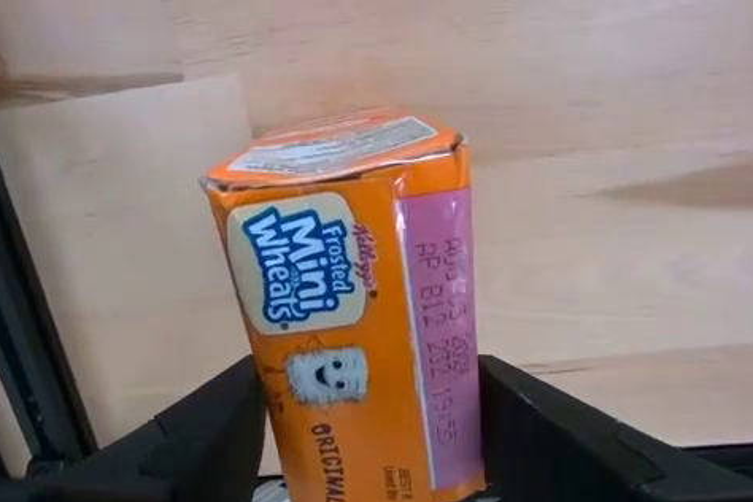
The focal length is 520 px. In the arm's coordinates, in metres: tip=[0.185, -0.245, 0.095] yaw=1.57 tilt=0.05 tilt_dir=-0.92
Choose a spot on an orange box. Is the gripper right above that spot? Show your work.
Orange box: at (350, 310)
Where the gripper would land: (376, 380)
Offset right in the image ~ -0.005 m
Offset up in the image ~ 0.024 m
Image right, in the arm's axes = (cos(yaw), sin(yaw)) = (cos(1.57), sin(1.57)) = (0.001, 1.000)
Image up, in the arm's axes = (-sin(yaw), cos(yaw)) = (-1.000, 0.001)
Move = offset right * image right + offset up * image up = -0.005 * (0.001, 1.000) + 0.024 * (-1.000, 0.001) = (-0.024, -0.005) m
New position = tip + move = (0.185, -0.245) + (-0.024, -0.005) = (0.161, -0.250) m
Length of the move = sqrt((-0.024)**2 + (-0.005)**2) = 0.025 m
Lined up (within 0.02 m)? 0.025 >= 0.02, so no
